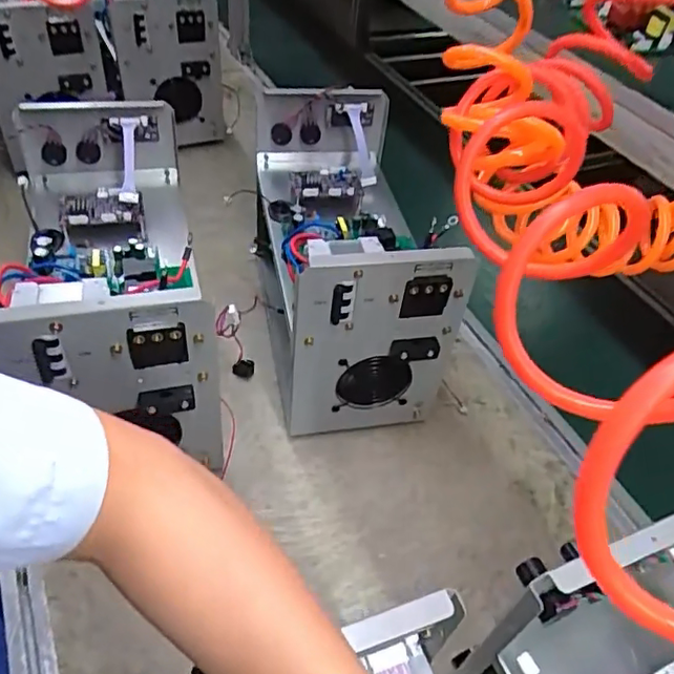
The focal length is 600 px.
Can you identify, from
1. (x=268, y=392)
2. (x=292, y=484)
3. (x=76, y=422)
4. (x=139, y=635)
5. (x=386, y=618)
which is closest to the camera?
(x=76, y=422)

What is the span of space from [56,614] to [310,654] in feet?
1.433

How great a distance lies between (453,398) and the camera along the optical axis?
0.798 metres

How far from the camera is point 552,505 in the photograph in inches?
28.22

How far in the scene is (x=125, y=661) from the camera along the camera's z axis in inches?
21.94

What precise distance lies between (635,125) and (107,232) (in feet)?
1.820

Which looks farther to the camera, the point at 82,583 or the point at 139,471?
the point at 82,583

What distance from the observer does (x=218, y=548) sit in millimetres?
256

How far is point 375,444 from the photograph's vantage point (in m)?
0.747

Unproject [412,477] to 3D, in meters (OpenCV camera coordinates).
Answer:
(0.090, 0.169, 0.718)

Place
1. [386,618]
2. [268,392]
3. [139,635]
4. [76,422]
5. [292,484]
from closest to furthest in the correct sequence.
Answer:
1. [76,422]
2. [386,618]
3. [139,635]
4. [292,484]
5. [268,392]

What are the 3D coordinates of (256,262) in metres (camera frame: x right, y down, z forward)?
(-0.129, -0.119, 0.960)

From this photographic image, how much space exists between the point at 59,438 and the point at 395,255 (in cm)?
38.1

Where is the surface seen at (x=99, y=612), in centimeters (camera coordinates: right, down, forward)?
(-23.4, 27.1, 58.6)

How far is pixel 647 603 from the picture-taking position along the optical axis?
164 mm

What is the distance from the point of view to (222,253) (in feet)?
3.307

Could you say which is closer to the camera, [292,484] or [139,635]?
[139,635]

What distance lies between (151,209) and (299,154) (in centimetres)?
22.1

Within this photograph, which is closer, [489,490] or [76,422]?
[76,422]

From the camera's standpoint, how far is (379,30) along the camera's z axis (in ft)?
5.370

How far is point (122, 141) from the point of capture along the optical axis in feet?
2.371

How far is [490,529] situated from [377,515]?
133 mm

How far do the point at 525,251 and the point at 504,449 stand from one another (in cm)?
59.0
